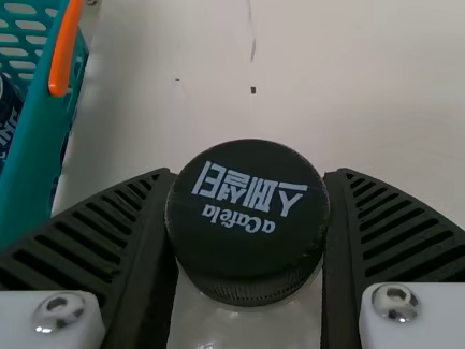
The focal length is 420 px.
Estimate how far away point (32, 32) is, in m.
0.365
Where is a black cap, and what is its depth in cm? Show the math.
Pixel: (246, 213)
Endpoints: (247, 140), (247, 305)
Size in pixels = 305 - 140 = 165 px
Real size ~ 4.1 cm
Distance from the camera = focal length * real size / size in pixels = 420 * 4.1 / 165 = 10.4 cm
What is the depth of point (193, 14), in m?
0.346
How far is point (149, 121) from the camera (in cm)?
30.5
